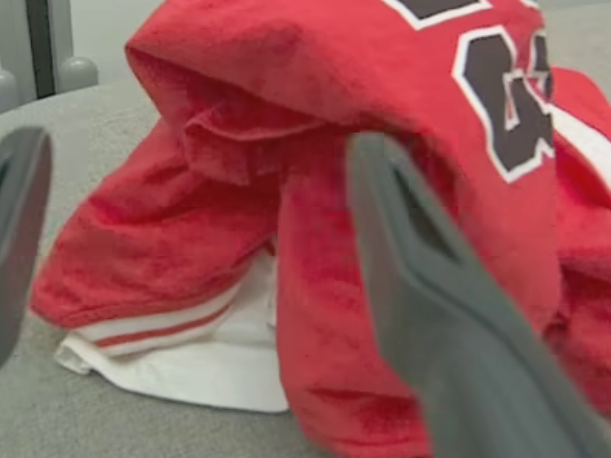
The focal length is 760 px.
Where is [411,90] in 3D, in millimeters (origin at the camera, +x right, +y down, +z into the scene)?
(25, -34, 185)

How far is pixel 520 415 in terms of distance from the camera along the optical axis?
7.1cm

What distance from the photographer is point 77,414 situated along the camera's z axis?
274mm

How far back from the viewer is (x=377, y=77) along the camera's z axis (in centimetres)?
18.6

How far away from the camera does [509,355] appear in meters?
0.076

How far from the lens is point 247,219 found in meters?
0.258

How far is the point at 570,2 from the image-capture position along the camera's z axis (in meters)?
1.002

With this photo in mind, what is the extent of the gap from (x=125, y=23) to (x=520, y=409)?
71.7 cm

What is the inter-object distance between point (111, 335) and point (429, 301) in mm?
212

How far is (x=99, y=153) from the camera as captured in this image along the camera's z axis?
391mm

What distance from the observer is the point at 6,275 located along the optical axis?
0.083m

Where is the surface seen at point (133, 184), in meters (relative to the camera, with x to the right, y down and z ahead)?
(-0.060, -0.015, 0.254)

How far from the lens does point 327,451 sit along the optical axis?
24.1 centimetres

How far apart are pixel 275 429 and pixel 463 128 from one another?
0.432ft

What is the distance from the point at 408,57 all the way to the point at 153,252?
115mm

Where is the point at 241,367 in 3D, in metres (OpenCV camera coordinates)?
(-0.024, 0.049, 0.276)
